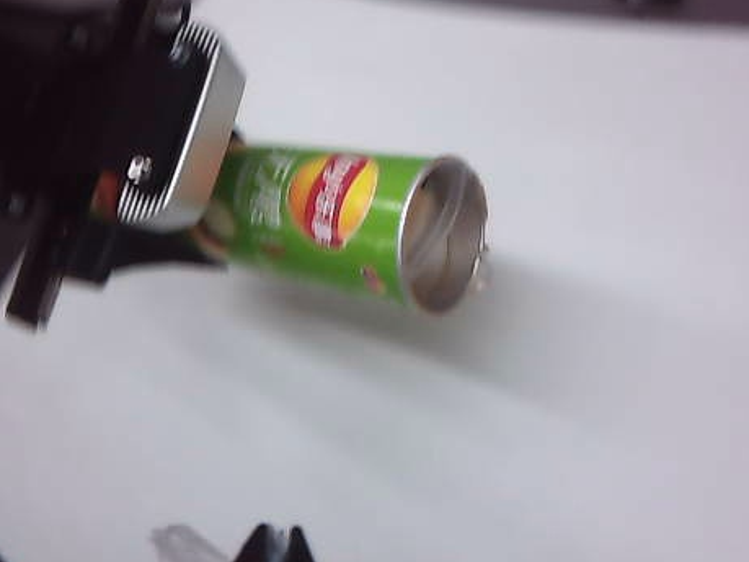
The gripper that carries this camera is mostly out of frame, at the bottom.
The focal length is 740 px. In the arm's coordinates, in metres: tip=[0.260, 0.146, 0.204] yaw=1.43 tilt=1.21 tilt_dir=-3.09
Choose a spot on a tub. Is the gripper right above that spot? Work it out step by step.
Tub: at (340, 223)
Where the gripper would land: below the picture
Error right in the picture: about -0.057 m
Error up in the picture: about 0.154 m
Picture right, in the arm's axes = (cos(yaw), sin(yaw)) = (cos(1.43), sin(1.43)) = (0.140, 0.990)
Picture up, in the arm's axes = (-sin(yaw), cos(yaw)) = (-0.990, 0.140)
Move = error right * picture right + error up * picture up = -0.057 * (0.140, 0.990) + 0.154 * (-0.990, 0.140) = (-0.160, -0.035) m
New position = tip + move = (0.260, 0.146) + (-0.160, -0.035) = (0.100, 0.111) m
Distance to move = sqrt((-0.160)^2 + (-0.035)^2) = 0.164 m
Lined up (within 0.02 m)? 0.164 >= 0.02, so no
